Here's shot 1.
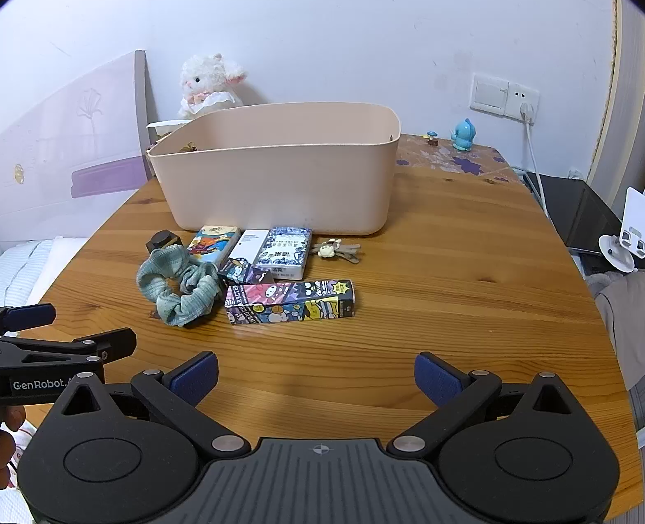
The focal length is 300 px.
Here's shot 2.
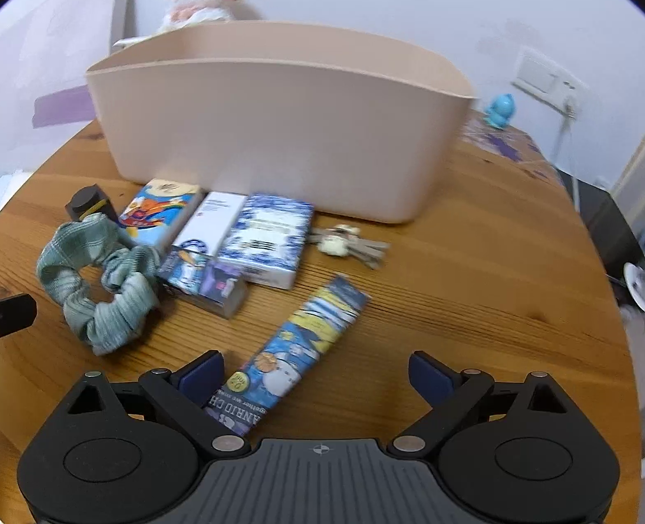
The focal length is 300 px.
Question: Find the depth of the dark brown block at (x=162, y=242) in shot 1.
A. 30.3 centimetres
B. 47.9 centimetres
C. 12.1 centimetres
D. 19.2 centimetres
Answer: A.

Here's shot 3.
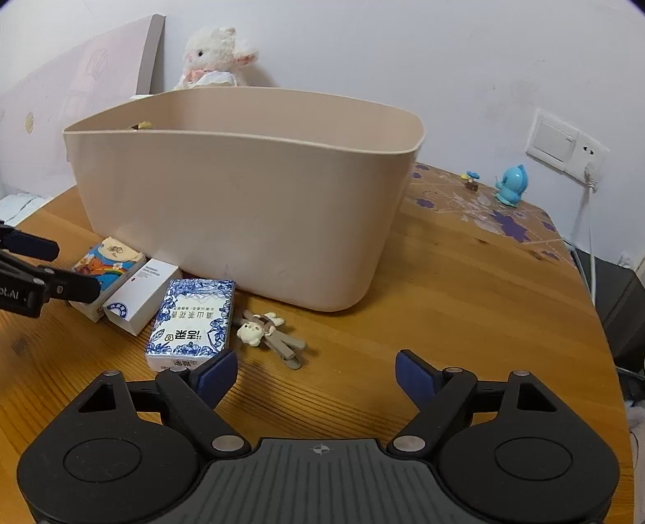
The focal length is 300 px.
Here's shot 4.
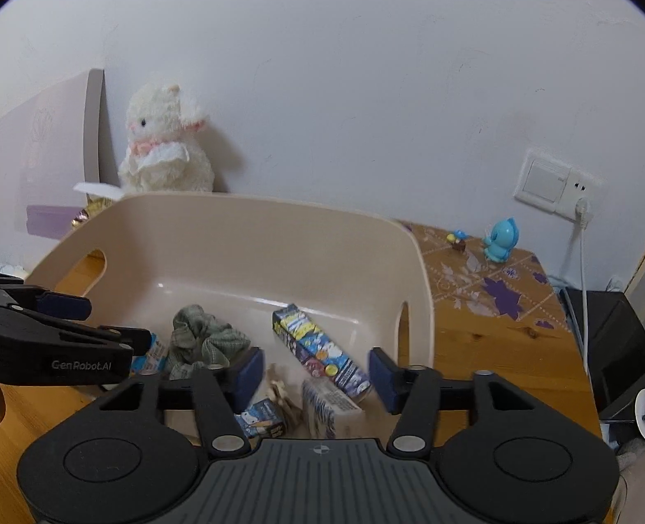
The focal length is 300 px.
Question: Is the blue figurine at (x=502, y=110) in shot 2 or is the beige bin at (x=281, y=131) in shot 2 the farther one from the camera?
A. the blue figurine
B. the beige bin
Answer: A.

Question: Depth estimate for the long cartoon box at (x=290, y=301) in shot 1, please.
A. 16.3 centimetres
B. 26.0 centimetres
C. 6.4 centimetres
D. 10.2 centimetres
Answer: B.

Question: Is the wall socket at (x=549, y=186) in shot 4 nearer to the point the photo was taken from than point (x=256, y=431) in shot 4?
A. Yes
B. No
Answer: B.

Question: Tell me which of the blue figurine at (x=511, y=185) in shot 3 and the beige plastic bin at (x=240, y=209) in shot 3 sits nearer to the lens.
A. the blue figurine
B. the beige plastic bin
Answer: B.

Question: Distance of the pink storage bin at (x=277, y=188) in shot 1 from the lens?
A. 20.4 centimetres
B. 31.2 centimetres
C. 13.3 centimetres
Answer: B.

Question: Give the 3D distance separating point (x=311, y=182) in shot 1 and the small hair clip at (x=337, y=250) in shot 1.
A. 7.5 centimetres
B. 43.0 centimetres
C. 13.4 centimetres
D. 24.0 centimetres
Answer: A.

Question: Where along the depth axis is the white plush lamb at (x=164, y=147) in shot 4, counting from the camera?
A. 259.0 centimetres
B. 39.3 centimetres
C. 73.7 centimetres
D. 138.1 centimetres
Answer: B.

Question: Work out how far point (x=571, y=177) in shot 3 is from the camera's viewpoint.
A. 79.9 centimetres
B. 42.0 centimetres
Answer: B.

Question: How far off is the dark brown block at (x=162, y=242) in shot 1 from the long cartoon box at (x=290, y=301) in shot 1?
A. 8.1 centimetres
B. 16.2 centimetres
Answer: B.

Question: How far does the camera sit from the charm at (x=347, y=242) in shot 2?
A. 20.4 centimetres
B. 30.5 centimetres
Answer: A.

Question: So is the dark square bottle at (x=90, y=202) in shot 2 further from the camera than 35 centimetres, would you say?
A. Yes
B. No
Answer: B.

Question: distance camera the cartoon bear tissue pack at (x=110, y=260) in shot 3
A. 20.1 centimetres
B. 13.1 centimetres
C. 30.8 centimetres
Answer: A.

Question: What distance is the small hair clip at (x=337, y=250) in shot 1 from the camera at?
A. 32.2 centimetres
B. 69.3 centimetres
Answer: A.

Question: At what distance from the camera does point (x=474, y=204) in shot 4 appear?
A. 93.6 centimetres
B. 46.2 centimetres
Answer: B.

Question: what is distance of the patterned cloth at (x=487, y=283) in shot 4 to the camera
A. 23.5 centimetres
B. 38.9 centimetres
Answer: B.

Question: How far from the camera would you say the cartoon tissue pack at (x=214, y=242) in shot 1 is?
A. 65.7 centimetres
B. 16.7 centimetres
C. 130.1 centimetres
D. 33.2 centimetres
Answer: D.

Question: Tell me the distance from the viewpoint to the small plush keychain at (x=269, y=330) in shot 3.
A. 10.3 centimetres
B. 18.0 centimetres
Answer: B.

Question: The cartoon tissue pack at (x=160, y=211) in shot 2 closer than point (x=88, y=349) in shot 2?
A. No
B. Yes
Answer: A.

